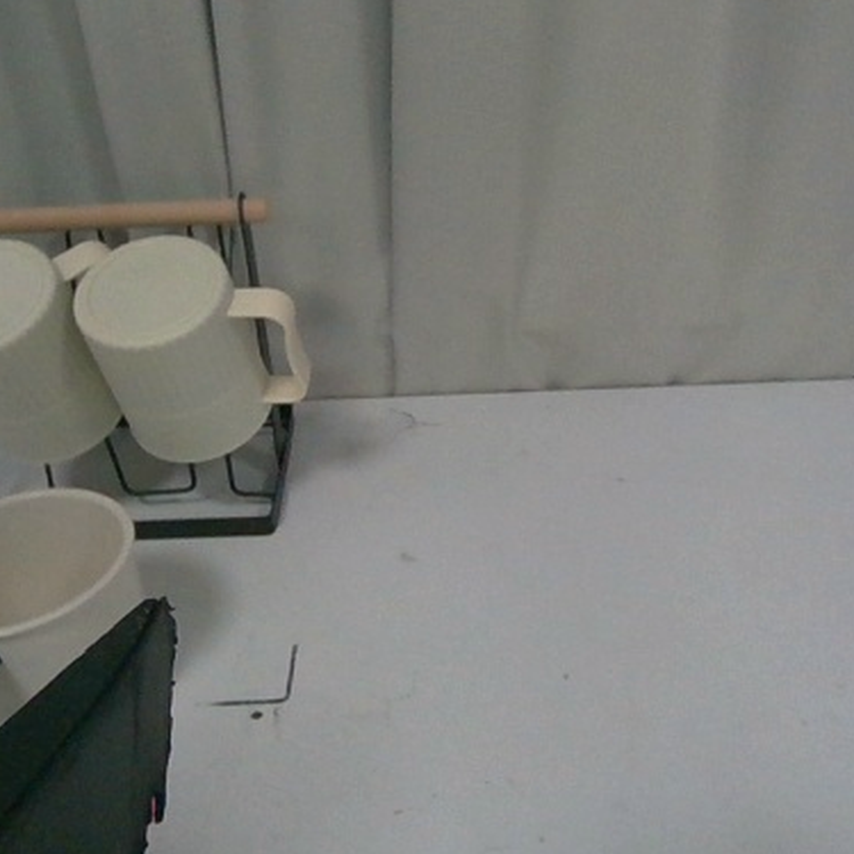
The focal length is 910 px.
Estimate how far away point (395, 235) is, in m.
0.564
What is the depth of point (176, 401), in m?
0.453
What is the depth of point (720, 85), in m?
0.525
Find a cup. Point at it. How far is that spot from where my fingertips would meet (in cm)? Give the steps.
Where the fingertips would meet: at (502, 604), depth ≈ 10.0 cm
Cup: at (165, 322), depth ≈ 42.5 cm
Forward = object depth - fingertip depth = 42.5 - 10.0 = 32.5 cm
Right of the fingertips ≈ -13.3 cm
Down from the fingertips ≈ -5.9 cm
Total distance = √(forward² + right² + down²) = √(32.5² + (-13.3)² + (-5.9)²) = 35.6 cm
